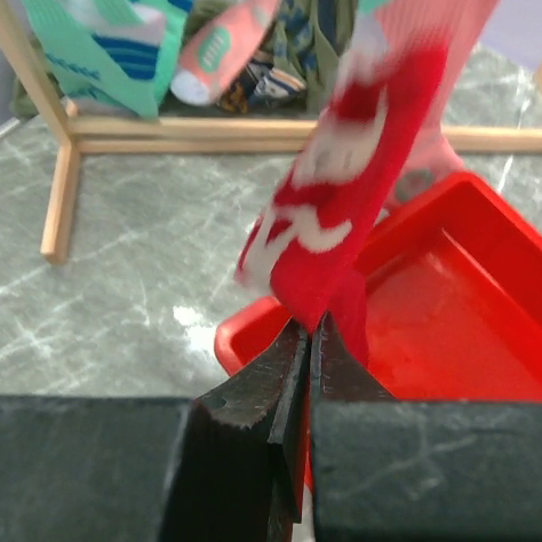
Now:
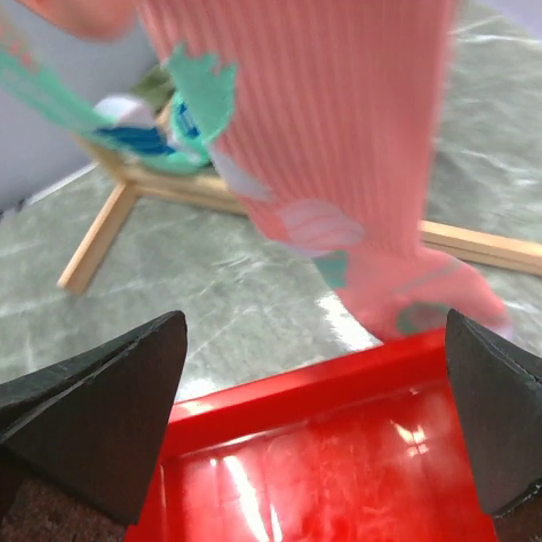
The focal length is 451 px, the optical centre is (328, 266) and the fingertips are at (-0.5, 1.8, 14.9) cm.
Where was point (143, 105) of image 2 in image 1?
[162, 14]
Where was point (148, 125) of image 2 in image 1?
[155, 39]
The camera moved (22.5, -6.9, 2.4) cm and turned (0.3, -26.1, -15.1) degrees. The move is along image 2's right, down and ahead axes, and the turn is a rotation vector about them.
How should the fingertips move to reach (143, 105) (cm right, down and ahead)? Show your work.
In image 1: (162, 14)
Lens distortion: small
Without the rotation = (162, 14) rotated by (-0.3, 26.1, 15.1) degrees = (441, 17)
Disparity in x = 441 − 143 = 298 px
Pixels from centre = 441 − 328 = 113 px
Depth = (focal length × move right − pixels from centre × move ahead) / disparity = (451 × 22.5 − 113 × 2.4) / 298 = (10147.5 − 271.2) / 298 = 9876.3 / 298 = 33.1 cm
Right of the camera ≈ -13.7 cm
Down from the camera ≈ -11.9 cm
From the fingertips = (right, down, depth) − fingertips = (-13.7, -11.9, 33.1) − (-0.5, 1.8, 14.9) = (-13.2, -13.7, 18.2) cm
If I closed now, would that point be between the fingertips? no
